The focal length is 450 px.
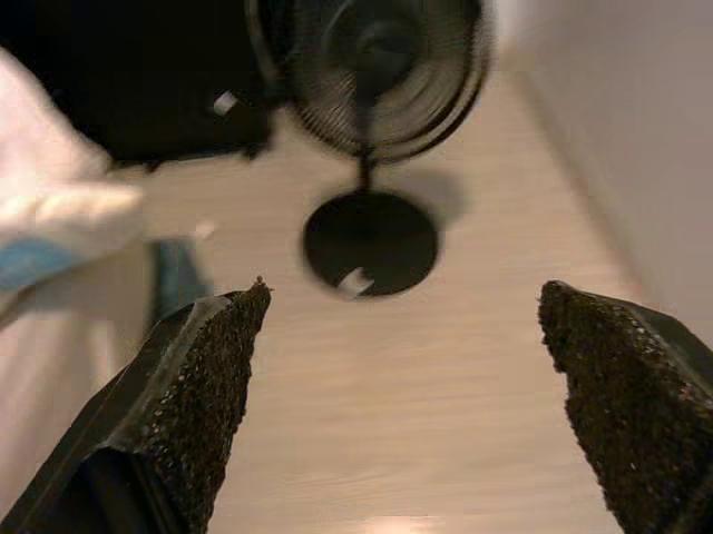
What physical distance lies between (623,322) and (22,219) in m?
0.501

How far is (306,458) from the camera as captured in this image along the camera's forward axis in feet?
2.656

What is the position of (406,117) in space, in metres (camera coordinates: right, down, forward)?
(0.079, -0.249, 0.768)

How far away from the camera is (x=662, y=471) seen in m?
0.066

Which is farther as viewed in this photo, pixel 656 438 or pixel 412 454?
pixel 412 454

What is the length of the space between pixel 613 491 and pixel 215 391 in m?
0.070

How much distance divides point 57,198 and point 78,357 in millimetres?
181

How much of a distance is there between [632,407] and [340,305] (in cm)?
89.4

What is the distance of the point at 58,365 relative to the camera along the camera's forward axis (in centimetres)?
47.4

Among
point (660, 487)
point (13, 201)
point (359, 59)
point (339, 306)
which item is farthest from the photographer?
point (339, 306)

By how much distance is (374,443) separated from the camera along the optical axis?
81.2 centimetres

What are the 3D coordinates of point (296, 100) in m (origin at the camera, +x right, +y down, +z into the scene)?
(-0.107, -0.276, 0.762)

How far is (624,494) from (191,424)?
0.071 m

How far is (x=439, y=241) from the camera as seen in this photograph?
1.030m

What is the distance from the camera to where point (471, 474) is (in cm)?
78.0

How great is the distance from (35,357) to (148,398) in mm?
508

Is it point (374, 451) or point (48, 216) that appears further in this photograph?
point (374, 451)

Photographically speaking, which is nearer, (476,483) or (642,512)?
(642,512)

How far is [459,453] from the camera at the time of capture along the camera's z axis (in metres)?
0.795

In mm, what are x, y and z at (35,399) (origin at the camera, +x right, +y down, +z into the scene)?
(-326, 137, 447)

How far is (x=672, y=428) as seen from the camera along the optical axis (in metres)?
0.065

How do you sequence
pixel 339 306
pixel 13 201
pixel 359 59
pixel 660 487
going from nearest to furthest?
pixel 660 487, pixel 13 201, pixel 359 59, pixel 339 306

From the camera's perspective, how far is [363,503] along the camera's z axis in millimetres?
775
